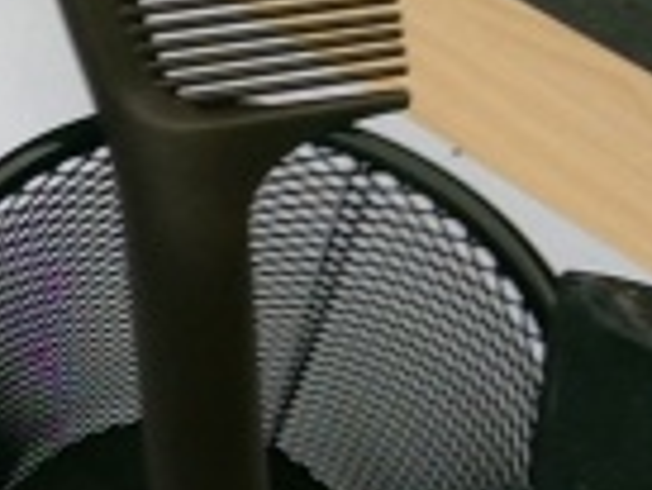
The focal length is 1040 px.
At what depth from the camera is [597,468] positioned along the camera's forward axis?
0.307 feet

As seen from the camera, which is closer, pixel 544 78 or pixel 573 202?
pixel 573 202

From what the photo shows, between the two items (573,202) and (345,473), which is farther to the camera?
(573,202)

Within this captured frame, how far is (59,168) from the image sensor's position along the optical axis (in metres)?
0.147

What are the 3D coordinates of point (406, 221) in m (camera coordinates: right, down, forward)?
(0.011, -0.004, 0.162)

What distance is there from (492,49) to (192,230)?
0.845ft

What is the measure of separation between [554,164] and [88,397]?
18.2 cm

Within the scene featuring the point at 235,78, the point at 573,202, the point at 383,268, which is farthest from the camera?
the point at 573,202

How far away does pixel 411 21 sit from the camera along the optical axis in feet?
1.218

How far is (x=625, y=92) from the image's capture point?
0.367m

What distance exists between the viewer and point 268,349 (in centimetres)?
20.0

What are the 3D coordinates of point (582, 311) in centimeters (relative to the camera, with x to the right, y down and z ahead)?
(2.1, 0.6, 9.5)

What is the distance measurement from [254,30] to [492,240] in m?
0.047

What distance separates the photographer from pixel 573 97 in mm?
361

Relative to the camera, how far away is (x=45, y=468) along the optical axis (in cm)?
21.0

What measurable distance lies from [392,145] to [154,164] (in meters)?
0.044

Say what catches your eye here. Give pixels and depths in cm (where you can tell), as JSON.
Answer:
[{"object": "brown comb", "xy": [197, 54], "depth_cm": 12.5}, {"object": "black mesh cup", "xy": [392, 411]}]

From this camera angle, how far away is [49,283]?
166mm
